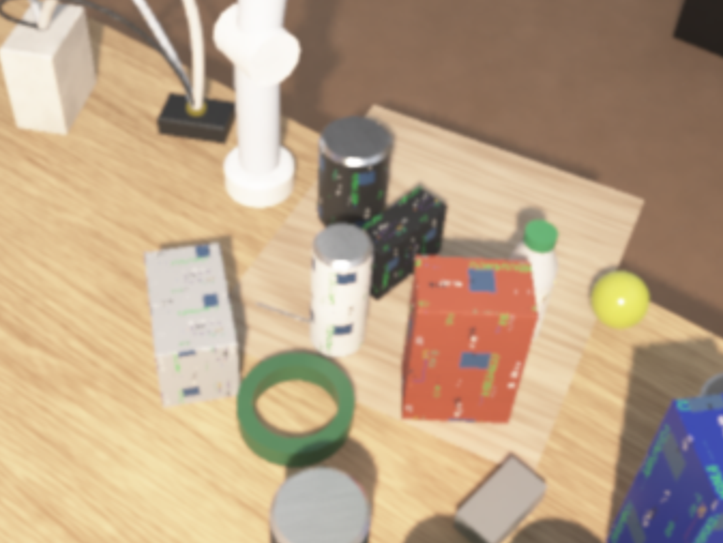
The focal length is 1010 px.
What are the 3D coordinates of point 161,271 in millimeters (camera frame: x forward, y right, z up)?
(922, -180, 0)

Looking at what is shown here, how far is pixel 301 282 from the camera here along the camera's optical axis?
1.023 m

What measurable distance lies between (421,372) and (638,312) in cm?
24.2

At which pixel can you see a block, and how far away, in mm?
(498, 507), 844 mm

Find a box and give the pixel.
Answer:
(192, 325)

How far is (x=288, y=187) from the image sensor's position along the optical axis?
42.90 inches

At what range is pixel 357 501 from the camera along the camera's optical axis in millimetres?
746

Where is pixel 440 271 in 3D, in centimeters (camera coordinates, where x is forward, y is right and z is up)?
(83.4, 6.6, 0.0)

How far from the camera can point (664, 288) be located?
1.990 m

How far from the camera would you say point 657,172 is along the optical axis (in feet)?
7.267

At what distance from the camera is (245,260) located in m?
1.040

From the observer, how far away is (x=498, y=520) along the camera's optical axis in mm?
836

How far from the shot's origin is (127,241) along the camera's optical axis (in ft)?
3.440
